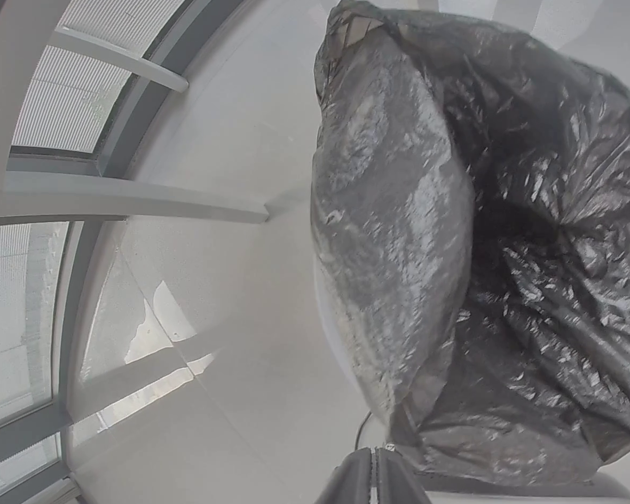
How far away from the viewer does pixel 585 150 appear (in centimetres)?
10.0

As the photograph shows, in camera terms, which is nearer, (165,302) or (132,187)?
(132,187)

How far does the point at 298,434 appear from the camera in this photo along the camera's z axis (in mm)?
459

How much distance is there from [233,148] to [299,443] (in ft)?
1.876

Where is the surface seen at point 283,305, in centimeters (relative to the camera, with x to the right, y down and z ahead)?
(-5.4, 8.9, 46.5)

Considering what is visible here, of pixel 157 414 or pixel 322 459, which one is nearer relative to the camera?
pixel 322 459

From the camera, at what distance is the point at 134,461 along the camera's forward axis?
79.3 centimetres

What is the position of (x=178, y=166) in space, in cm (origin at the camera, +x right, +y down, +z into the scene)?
(-29.6, -18.9, 58.5)

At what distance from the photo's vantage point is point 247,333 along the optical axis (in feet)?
1.647

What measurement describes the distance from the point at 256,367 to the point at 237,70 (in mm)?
575

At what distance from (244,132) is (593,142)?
1.669 feet

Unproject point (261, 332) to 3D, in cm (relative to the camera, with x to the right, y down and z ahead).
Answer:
(-9.9, 14.1, 48.7)

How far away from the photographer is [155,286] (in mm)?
631

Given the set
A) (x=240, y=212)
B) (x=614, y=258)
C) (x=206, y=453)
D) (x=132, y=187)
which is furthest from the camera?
(x=206, y=453)

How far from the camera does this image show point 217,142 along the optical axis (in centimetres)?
53.4

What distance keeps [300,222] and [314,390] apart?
283 millimetres

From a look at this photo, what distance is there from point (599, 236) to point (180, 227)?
2.142 feet

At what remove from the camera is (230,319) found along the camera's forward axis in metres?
0.520

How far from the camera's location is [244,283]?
502 millimetres

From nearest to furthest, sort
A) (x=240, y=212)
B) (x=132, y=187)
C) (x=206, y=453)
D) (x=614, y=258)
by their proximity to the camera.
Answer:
1. (x=614, y=258)
2. (x=132, y=187)
3. (x=240, y=212)
4. (x=206, y=453)

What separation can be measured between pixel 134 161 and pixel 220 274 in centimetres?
39.1

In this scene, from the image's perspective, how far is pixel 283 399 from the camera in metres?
0.470
